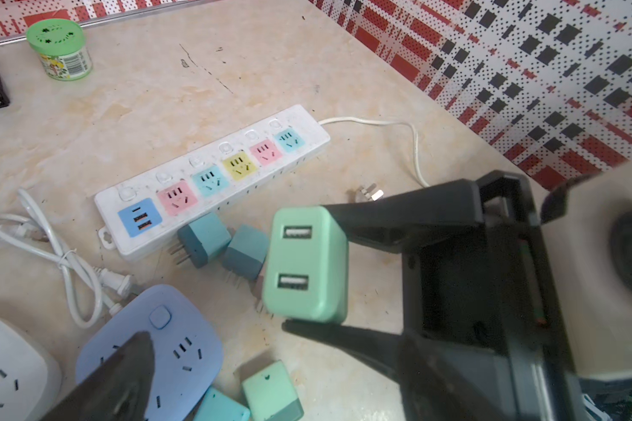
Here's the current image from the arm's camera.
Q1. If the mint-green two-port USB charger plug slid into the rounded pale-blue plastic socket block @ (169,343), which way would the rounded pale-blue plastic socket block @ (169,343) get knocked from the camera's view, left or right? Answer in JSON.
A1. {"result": "left"}

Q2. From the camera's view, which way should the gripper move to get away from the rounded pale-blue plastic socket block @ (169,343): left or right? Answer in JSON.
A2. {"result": "right"}

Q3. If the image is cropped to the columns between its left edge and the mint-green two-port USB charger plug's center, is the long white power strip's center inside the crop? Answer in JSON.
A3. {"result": "yes"}

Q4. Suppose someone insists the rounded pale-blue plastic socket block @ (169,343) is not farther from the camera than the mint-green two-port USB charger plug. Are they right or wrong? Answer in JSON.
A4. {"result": "wrong"}

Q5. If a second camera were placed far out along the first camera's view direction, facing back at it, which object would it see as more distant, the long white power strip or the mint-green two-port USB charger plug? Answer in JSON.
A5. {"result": "the mint-green two-port USB charger plug"}

